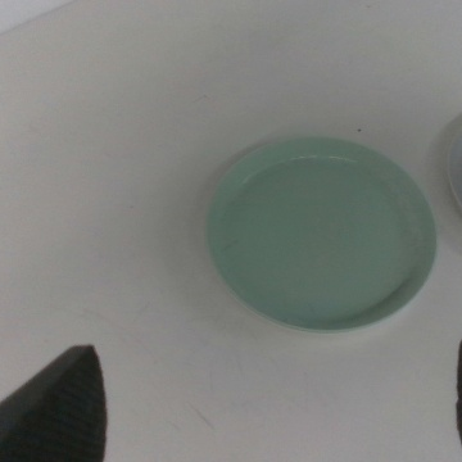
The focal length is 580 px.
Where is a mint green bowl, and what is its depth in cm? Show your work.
Pixel: (322, 225)
Edge pixels: (208, 234), (435, 234)
Span in pixels = 435 − 208 = 227 px
Actual span ≈ 17.9 cm
Depth = focal length × actual span / span in pixels = 580 × 17.9 / 227 = 45.7 cm
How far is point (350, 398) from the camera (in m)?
0.40
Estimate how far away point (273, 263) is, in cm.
45.0
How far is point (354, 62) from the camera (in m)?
0.59
